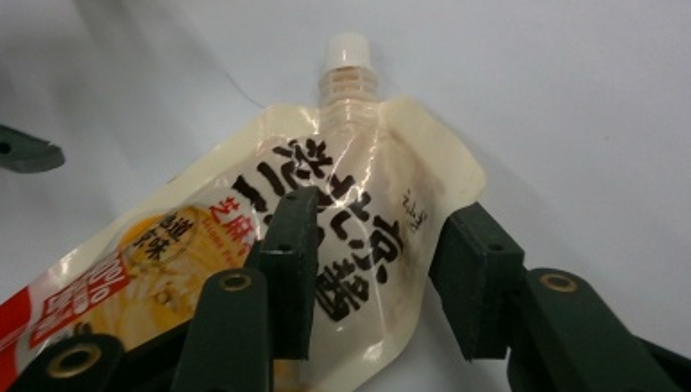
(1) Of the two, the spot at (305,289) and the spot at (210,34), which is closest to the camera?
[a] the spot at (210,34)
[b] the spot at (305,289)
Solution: b
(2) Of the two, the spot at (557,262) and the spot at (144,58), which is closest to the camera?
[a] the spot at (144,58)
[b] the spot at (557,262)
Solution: b
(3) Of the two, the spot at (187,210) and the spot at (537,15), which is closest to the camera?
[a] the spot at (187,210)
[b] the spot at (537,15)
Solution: a
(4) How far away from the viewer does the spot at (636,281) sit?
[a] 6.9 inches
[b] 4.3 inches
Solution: b
